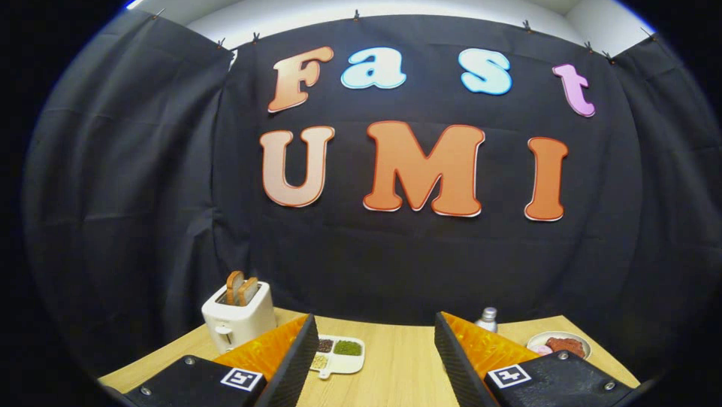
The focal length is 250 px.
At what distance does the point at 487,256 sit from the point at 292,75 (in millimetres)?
1028

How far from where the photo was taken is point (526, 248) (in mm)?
646

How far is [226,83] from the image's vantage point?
2.882 ft

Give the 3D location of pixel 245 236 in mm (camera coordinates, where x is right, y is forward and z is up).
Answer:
(-480, 932, -149)

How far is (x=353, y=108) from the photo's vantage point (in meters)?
0.77

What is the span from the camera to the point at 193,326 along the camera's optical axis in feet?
2.42

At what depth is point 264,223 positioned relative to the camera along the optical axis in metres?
0.89

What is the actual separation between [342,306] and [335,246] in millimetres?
264

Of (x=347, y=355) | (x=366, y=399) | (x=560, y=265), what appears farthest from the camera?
(x=560, y=265)

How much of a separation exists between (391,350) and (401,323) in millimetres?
252

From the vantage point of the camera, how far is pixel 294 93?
823 mm

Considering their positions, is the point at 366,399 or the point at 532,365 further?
the point at 366,399

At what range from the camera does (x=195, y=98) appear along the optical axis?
2.525ft

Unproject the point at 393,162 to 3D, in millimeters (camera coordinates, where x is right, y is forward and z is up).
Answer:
(98, 745, 144)

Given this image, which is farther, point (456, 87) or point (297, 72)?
point (297, 72)

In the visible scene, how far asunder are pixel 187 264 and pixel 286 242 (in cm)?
44.1

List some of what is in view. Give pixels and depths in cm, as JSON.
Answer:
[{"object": "light wooden table", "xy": [400, 395], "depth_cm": 34.6}, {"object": "divided white condiment tray", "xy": [340, 353], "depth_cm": 49.1}]

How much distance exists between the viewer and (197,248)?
82.2 cm
